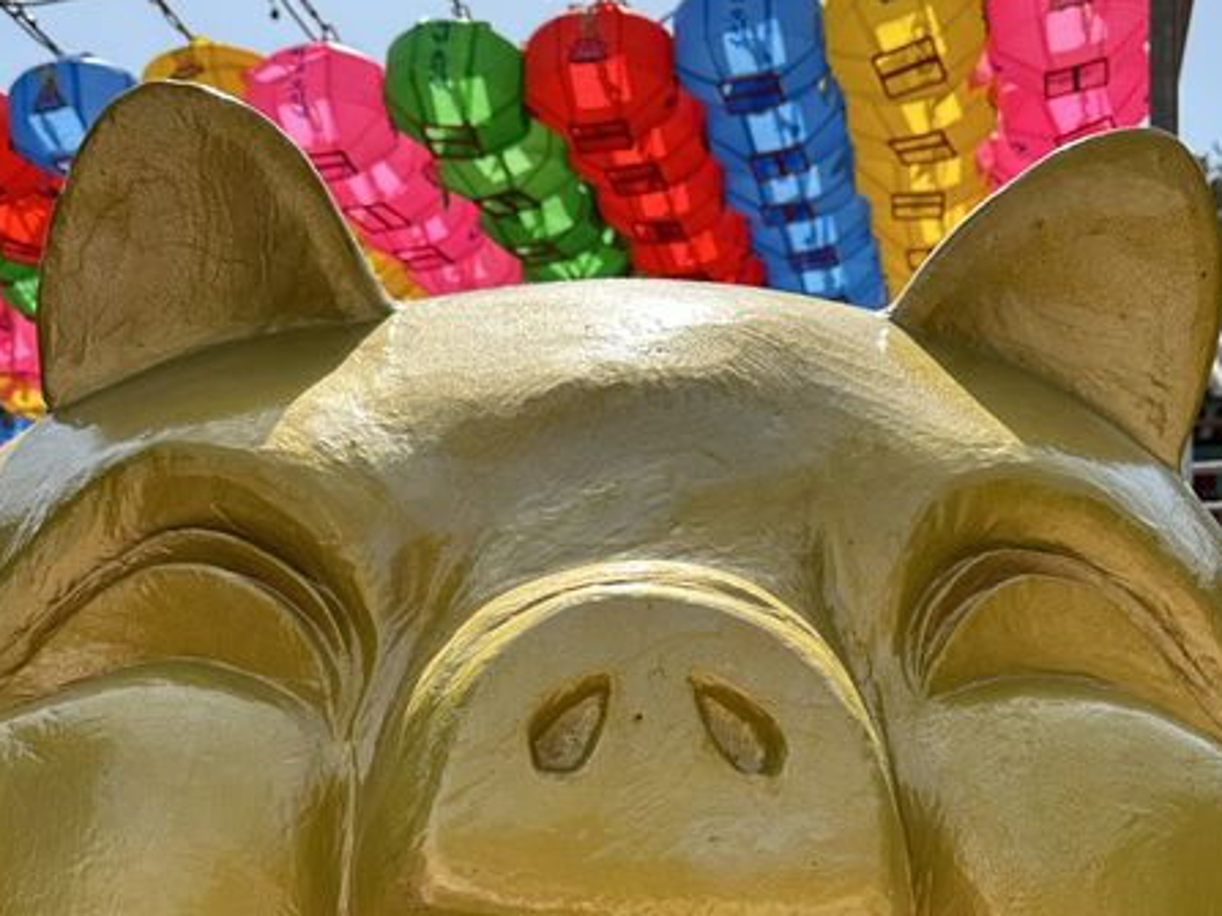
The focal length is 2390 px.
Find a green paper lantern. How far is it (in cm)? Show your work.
Pixel: (515, 173)
Edges: (449, 190), (569, 162)
Apparent span = √((569 − 449)² + (190 − 162)²) = 123 px
Physical span ≈ 23.2 cm
Depth = focal length × physical span ÷ apparent span = 2390 × 23.2 ÷ 123 = 450.8 cm
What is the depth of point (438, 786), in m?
2.017
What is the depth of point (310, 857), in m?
2.065
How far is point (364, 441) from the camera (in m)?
2.121
